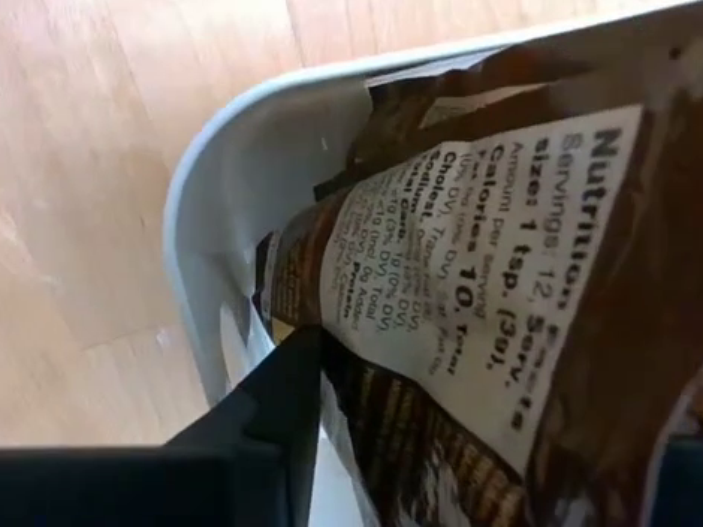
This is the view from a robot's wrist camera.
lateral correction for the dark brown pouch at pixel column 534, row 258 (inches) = right by 0.6
